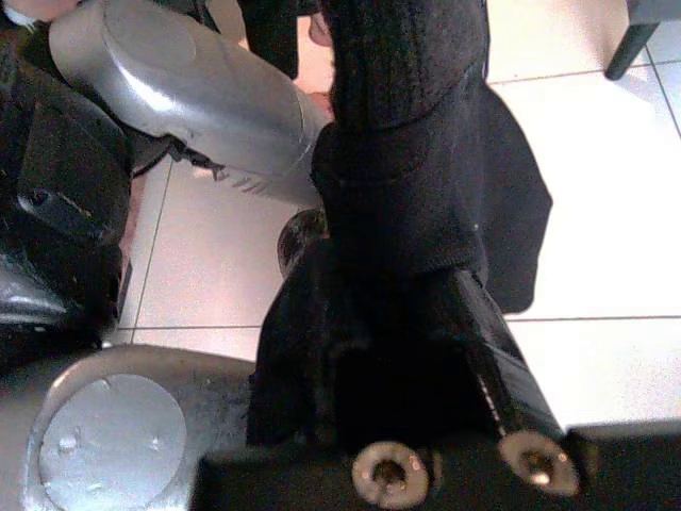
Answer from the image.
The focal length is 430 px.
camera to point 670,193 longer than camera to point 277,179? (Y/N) Y.
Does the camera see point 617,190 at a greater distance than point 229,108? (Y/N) Y.
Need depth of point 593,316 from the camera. Point 593,316 is at a depth of 71.7cm.
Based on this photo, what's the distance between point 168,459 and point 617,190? Point 168,459 and point 617,190 sit about 89.1cm from each other.
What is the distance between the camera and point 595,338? The z-distance from the camera to point 595,338 is 70.4cm.
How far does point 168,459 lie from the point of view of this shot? Measured from the camera, point 168,459 is 15.3cm away.
